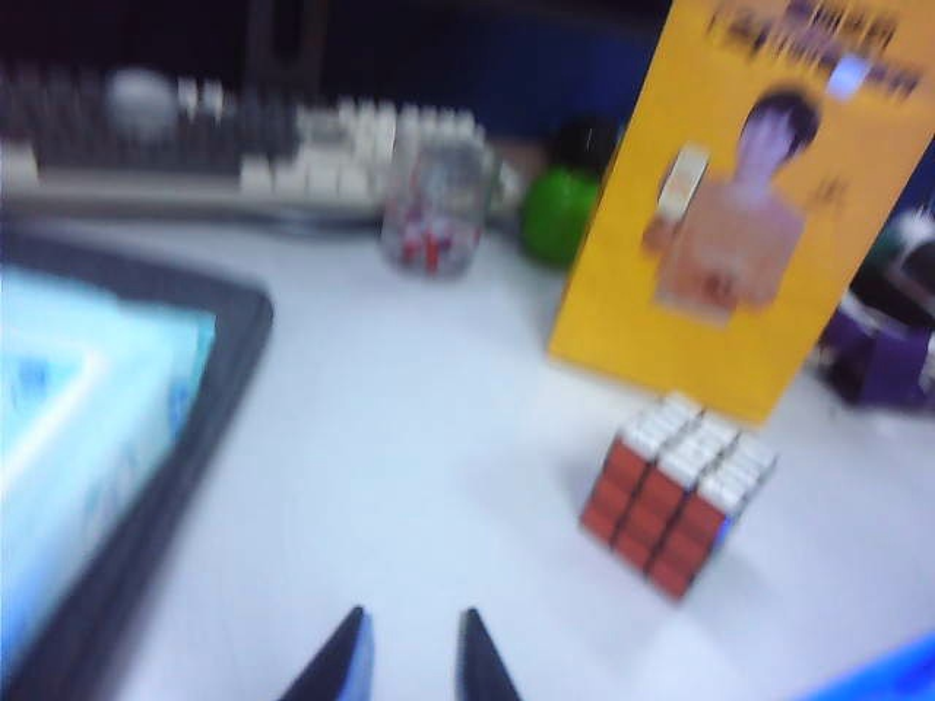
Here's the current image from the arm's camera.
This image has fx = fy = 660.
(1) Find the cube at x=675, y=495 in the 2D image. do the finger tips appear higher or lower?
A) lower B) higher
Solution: A) lower
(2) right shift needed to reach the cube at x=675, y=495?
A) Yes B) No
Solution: A) Yes
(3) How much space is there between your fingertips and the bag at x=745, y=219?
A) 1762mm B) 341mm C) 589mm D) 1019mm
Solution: B) 341mm
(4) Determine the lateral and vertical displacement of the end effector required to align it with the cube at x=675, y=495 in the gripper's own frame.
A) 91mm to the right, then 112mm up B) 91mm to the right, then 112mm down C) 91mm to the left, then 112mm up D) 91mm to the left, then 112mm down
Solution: B) 91mm to the right, then 112mm down
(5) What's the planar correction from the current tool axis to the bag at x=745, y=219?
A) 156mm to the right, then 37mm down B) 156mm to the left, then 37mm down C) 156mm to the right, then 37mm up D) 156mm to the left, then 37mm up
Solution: A) 156mm to the right, then 37mm down
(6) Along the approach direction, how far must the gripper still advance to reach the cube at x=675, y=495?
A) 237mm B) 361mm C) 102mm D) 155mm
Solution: D) 155mm
